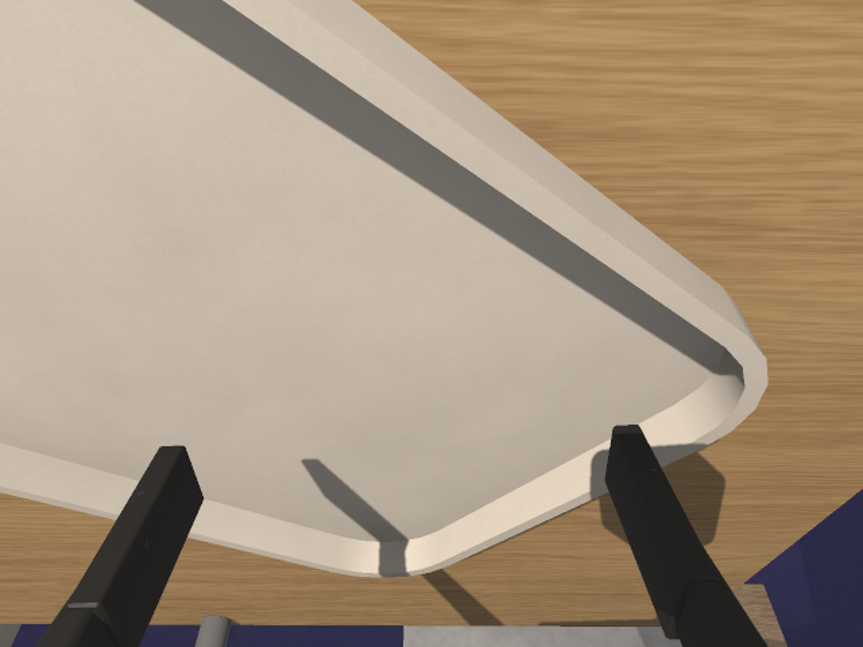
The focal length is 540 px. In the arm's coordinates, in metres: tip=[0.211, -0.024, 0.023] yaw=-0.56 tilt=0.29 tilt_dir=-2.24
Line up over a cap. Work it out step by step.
Cap: pixel (213, 631)
Where the gripper would land: (405, 372)
Offset right in the picture ≈ -0.134 m
Offset up in the picture ≈ -0.245 m
Picture right, in the arm's axes = (cos(yaw), sin(yaw)) = (cos(-0.56), sin(-0.56)) = (0.847, -0.531)
Picture up, in the arm's axes = (-sin(yaw), cos(yaw)) = (0.531, 0.847)
Move = offset right * picture right + offset up * picture up = -0.134 * (0.847, -0.531) + (-0.245) * (0.531, 0.847) = (-0.244, -0.136) m
New position = tip + move = (0.211, -0.024) + (-0.244, -0.136) = (-0.033, -0.160) m
Distance to move = sqrt((-0.244)^2 + (-0.136)^2) = 0.279 m
Already lined up (within 0.02 m)? 0.279 >= 0.02, so no
